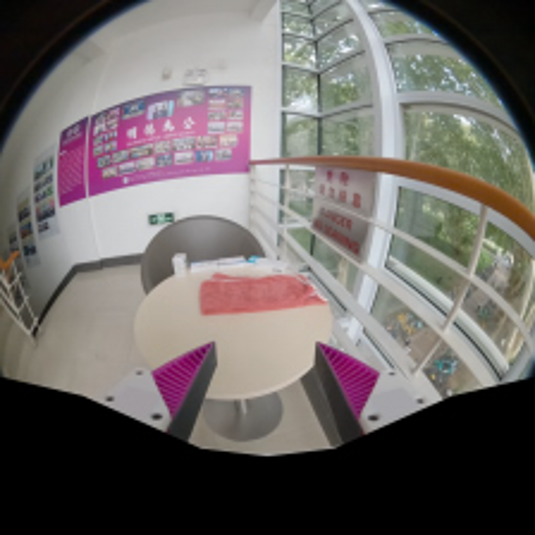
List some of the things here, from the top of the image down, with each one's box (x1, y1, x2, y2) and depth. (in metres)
1. purple poster: [88, 86, 251, 196]; 1.904 m
2. red and white sign: [313, 167, 375, 256]; 0.737 m
3. gray chair: [141, 215, 265, 294]; 1.401 m
4. white box: [172, 253, 186, 277]; 0.728 m
5. red towel: [201, 272, 327, 315]; 0.615 m

